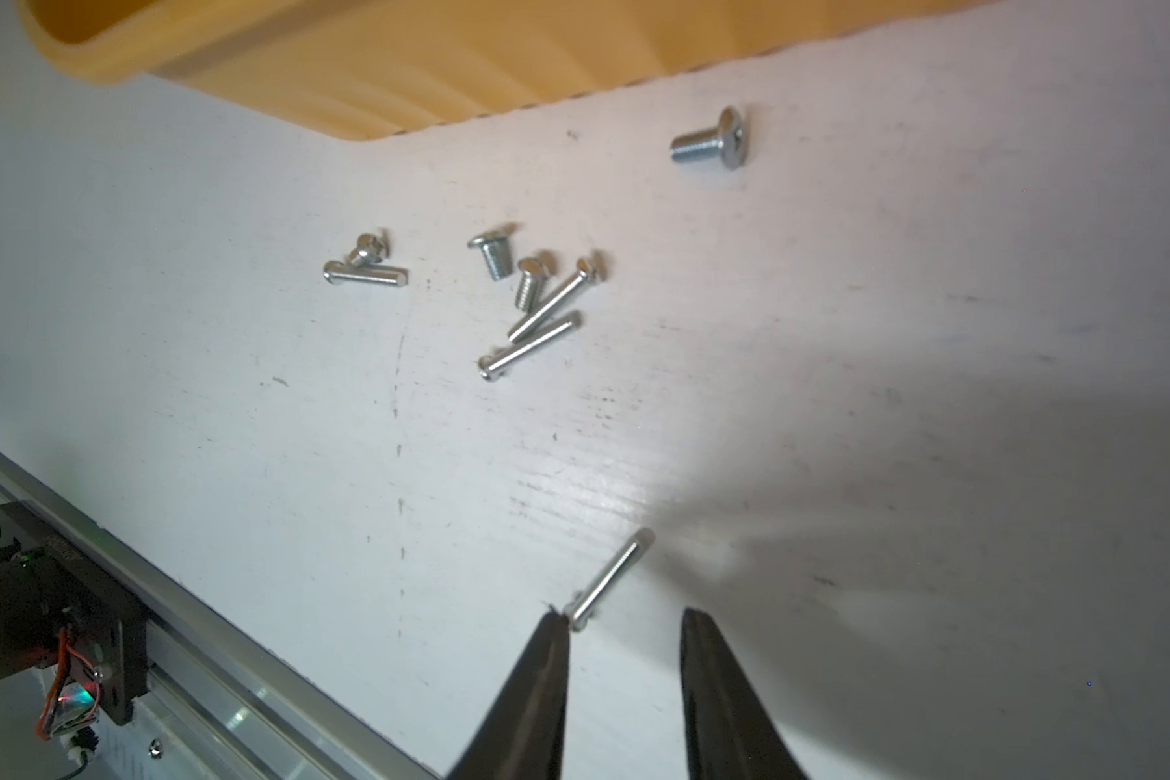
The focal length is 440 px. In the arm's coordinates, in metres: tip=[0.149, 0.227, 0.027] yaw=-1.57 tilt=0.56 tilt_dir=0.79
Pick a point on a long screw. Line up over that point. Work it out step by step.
Long screw: pixel (609, 579)
Spot straight below the gripper: (654, 582)
Offset right in the image ≈ -0.013 m
Offset up in the image ≈ -0.002 m
Image right, in the arm's axes = (cos(yaw), sin(yaw)) = (cos(-1.57), sin(-1.57)) = (0.001, -1.000)
Image up, in the arm's axes = (-sin(yaw), cos(yaw)) = (1.000, 0.001)
Move = offset right × image right + offset up × image up = -0.013 × (0.001, -1.000) + (-0.002) × (1.000, 0.001) = (-0.002, 0.013) m
Goal = tip + move = (0.149, 0.227) + (-0.002, 0.013) = (0.147, 0.240) m
Length of the move = √((-0.002)² + 0.013²) = 0.013 m
Lined up before the move (within 0.02 m)? 0.013 < 0.02, so yes
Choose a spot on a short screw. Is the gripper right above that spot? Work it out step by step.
Short screw: pixel (712, 138)
Spot straight below the gripper: (654, 582)
Offset right in the image ≈ 0.014 m
Offset up in the image ≈ 0.103 m
Image right, in the arm's axes = (cos(yaw), sin(yaw)) = (cos(-1.57), sin(-1.57)) = (0.001, -1.000)
Image up, in the arm's axes = (-sin(yaw), cos(yaw)) = (1.000, 0.001)
Move = offset right × image right + offset up × image up = 0.014 × (0.001, -1.000) + 0.103 × (1.000, 0.001) = (0.103, -0.014) m
Goal = tip + move = (0.149, 0.227) + (0.103, -0.014) = (0.252, 0.213) m
Length of the move = √(0.103² + (-0.014)²) = 0.104 m
Lined up (within 0.02 m)? 0.104 ≥ 0.02, so no
